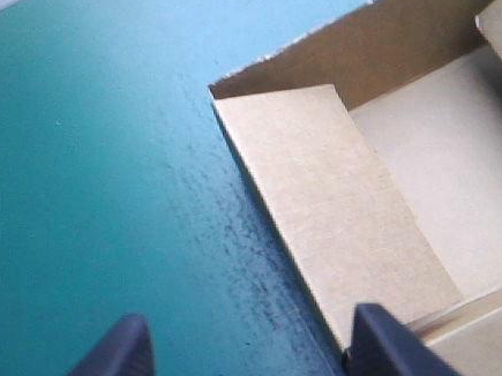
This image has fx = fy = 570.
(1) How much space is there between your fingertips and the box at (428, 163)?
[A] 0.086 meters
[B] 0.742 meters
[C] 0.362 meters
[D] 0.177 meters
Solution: C
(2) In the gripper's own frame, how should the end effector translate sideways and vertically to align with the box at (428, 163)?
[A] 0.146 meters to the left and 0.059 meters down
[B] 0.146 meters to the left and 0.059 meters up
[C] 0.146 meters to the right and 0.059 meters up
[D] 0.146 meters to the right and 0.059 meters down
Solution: D
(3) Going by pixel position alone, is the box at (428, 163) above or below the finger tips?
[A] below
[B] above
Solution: B
